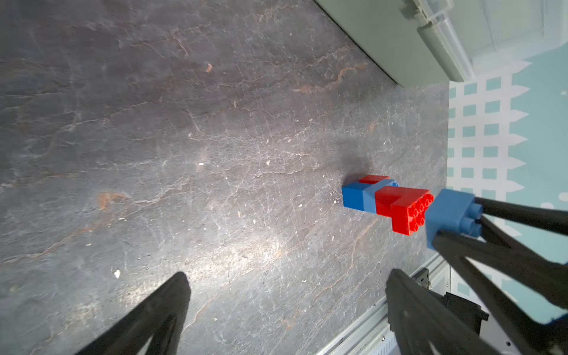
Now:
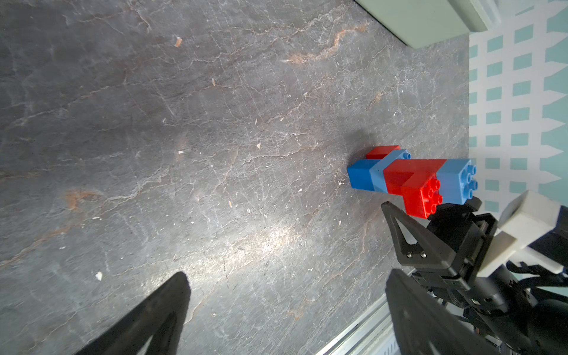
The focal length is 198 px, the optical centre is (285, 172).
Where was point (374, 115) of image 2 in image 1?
[368, 142]
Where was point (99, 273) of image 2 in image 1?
[118, 271]
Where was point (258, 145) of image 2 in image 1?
[267, 163]
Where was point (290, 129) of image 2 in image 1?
[295, 150]
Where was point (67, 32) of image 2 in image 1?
[119, 53]
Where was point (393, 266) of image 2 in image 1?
[377, 283]
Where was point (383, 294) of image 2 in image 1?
[368, 308]
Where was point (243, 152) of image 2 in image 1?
[254, 167]
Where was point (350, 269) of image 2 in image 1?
[339, 283]
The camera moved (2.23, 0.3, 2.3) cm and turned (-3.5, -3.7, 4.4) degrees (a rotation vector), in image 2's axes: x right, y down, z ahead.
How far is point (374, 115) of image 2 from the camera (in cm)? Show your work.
In image 1: (368, 142)
Lens distortion: small
Corrected for the turn = (368, 142) rotated by (3.5, 3.7, -4.4) degrees = (381, 121)
Disparity in x = 381 − 374 = 7 px, too small to triangulate
Depth ≈ 32.4 cm
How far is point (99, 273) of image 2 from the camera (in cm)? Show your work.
In image 1: (118, 271)
Lens distortion: small, but non-square pixels can throw off triangulation
Depth ≈ 15.1 cm
